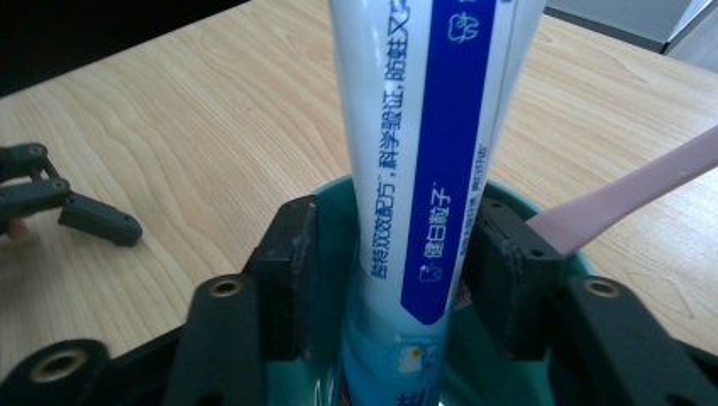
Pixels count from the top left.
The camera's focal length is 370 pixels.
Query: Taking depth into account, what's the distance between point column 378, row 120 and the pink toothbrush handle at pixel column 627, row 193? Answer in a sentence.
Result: They're about 0.056 m apart.
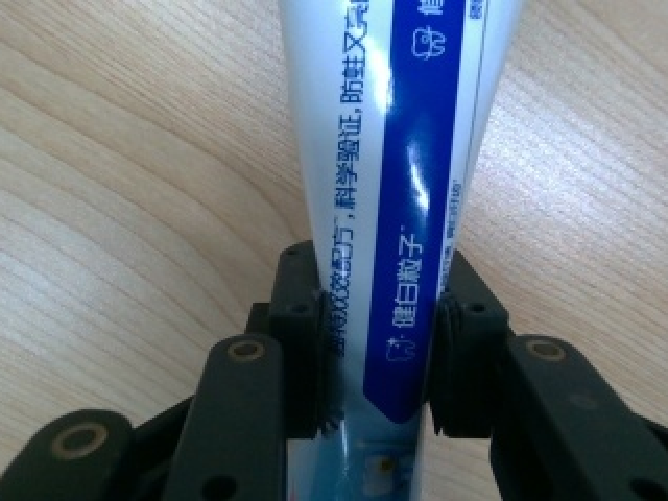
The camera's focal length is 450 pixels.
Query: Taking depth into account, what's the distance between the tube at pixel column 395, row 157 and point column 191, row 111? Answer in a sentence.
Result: They're about 0.084 m apart.
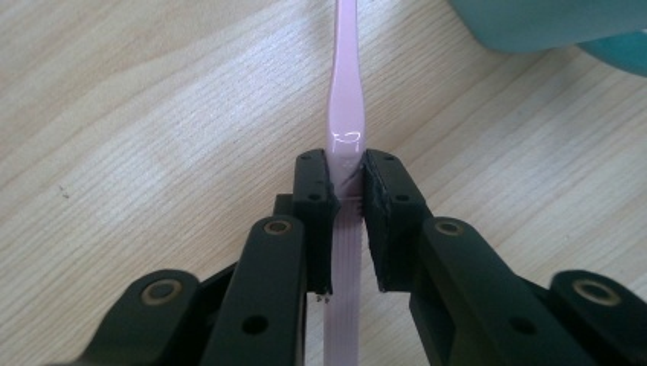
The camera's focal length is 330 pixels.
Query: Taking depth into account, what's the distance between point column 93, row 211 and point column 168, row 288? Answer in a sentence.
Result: They're about 0.122 m apart.
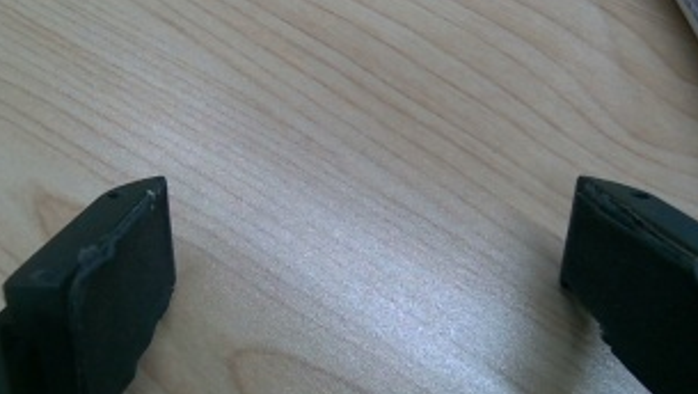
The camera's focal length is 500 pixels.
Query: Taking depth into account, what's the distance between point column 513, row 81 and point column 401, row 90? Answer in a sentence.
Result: They're about 0.029 m apart.
